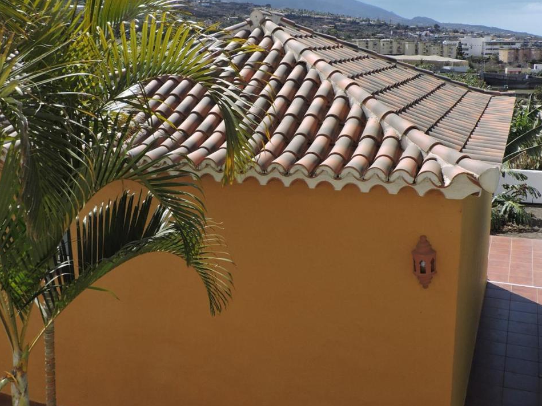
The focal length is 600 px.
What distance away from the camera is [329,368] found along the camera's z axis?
6892 mm

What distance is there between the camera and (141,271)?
7535 mm

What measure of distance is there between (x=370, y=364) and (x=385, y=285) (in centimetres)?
95

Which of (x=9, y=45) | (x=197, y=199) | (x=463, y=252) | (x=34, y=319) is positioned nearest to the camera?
(x=9, y=45)

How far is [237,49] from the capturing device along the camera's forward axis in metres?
4.81

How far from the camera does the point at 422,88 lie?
32.9ft

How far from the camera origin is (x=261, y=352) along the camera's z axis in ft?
23.6

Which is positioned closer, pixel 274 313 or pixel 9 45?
pixel 9 45

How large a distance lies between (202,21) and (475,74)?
63.7 meters

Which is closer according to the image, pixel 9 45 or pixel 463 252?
pixel 9 45

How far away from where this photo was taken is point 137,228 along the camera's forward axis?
5.04 meters

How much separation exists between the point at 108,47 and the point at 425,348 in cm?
443

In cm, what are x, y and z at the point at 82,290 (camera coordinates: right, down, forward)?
(-144, 67, 457)

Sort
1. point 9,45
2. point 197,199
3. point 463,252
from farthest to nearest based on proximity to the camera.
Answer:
point 463,252, point 197,199, point 9,45

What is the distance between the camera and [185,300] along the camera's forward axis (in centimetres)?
743

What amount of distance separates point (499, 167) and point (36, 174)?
12.6 ft

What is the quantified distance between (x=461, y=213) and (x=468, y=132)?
2.20 metres

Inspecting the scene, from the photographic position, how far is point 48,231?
13.9ft

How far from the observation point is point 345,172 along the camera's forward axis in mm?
5432

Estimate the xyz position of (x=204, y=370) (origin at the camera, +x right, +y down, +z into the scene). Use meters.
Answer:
(-0.83, 2.10, 7.51)

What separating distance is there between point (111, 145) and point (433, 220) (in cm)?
332

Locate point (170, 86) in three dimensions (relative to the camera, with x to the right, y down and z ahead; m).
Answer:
(-1.32, -1.52, 7.80)
